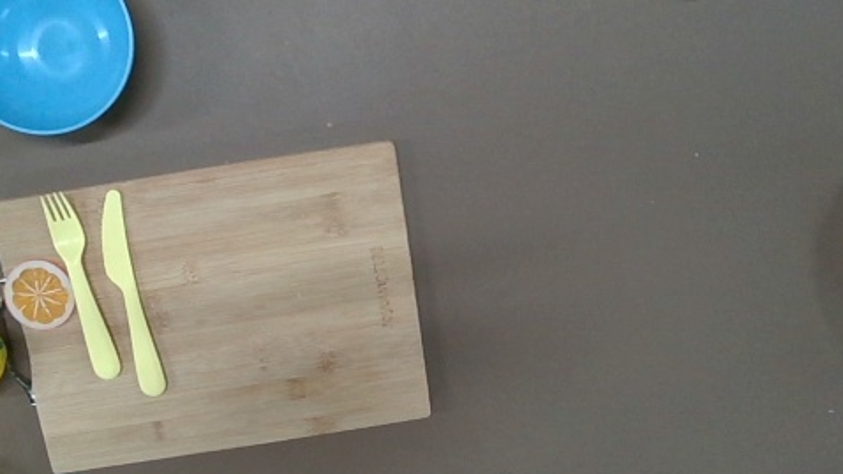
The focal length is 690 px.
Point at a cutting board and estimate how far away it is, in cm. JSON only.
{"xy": [261, 307], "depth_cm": 56.3}
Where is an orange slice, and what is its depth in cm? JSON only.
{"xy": [41, 296], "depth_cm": 55.2}
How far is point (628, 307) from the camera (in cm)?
58.8
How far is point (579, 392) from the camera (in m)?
0.598
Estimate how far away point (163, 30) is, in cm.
53.8
